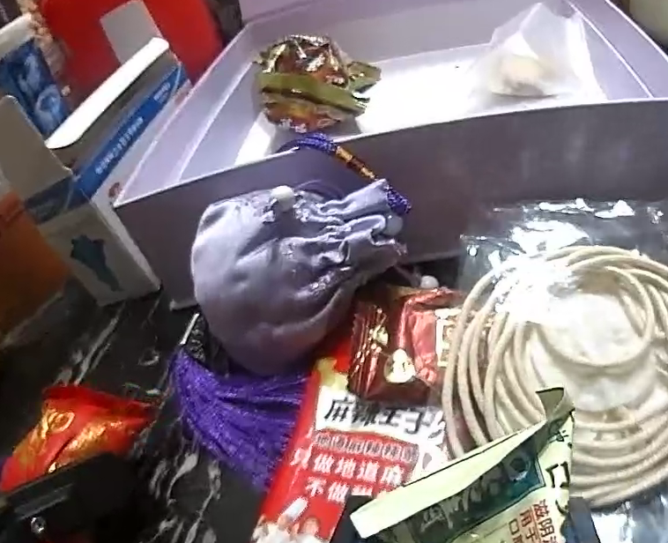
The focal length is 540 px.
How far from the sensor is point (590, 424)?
120 millimetres

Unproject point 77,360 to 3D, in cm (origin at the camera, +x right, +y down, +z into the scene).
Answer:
(-12.7, 3.7, 24.1)

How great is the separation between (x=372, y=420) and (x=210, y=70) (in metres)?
0.235

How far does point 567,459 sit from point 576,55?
9.85 inches

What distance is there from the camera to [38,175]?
0.686 ft

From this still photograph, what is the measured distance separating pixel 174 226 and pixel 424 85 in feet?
0.600

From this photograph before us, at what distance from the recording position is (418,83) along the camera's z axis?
0.322m

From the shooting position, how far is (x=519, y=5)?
0.323m

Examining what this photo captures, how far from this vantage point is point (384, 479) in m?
0.136

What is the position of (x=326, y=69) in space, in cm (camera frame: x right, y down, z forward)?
(-0.9, -11.1, 28.6)

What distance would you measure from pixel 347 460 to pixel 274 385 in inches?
1.77

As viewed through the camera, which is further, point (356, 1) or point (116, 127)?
point (356, 1)

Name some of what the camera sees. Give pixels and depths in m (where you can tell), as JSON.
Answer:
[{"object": "open lilac box", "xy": [408, 154], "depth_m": 0.177}, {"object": "purple drawstring pouch", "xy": [285, 278], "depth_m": 0.166}, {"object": "brown-gold wrapper", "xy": [307, 79], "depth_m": 0.289}, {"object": "small dark red packet", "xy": [408, 339], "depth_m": 0.157}, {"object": "clear bag", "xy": [523, 66]}, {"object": "long red packet", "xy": [311, 489], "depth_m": 0.141}]

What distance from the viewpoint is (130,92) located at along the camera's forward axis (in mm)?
245

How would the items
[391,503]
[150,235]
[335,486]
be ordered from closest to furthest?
[391,503], [335,486], [150,235]

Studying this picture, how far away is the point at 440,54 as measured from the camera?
34.8cm

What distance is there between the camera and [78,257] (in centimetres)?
24.1

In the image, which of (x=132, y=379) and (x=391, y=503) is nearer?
(x=391, y=503)
